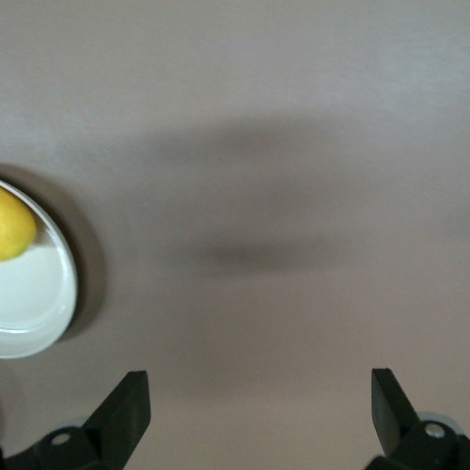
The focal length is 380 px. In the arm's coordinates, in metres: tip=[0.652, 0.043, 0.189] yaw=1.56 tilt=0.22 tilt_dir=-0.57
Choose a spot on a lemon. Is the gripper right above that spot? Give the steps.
Lemon: at (2, 220)
Where the gripper would land: (297, 239)
Gap right in the picture ≈ -0.247 m
Gap up in the picture ≈ 0.025 m
Picture right, in the arm's axes = (cos(yaw), sin(yaw)) = (cos(1.56), sin(1.56)) = (0.011, 1.000)
Picture up, in the arm's axes = (-sin(yaw), cos(yaw)) = (-1.000, 0.011)
Move = gap right × picture right + gap up × picture up = -0.247 × (0.011, 1.000) + 0.025 × (-1.000, 0.011) = (-0.028, -0.247) m
New position = tip + move = (0.652, 0.043) + (-0.028, -0.247) = (0.624, -0.204) m
Length of the move = √((-0.028)² + (-0.247)²) = 0.249 m
Lined up (within 0.02 m)? 0.249 ≥ 0.02, so no
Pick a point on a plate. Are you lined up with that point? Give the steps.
Plate: at (23, 296)
Where the gripper would land: (297, 239)
Gap right in the picture ≈ -0.277 m
Gap up in the picture ≈ -0.064 m
Picture right, in the arm's axes = (cos(yaw), sin(yaw)) = (cos(1.56), sin(1.56)) = (0.011, 1.000)
Picture up, in the arm's axes = (-sin(yaw), cos(yaw)) = (-1.000, 0.011)
Move = gap right × picture right + gap up × picture up = -0.277 × (0.011, 1.000) + (-0.064) × (-1.000, 0.011) = (0.061, -0.278) m
New position = tip + move = (0.652, 0.043) + (0.061, -0.278) = (0.713, -0.235) m
Length of the move = √(0.061² + (-0.278)²) = 0.285 m
Lined up (within 0.02 m)? 0.285 ≥ 0.02, so no
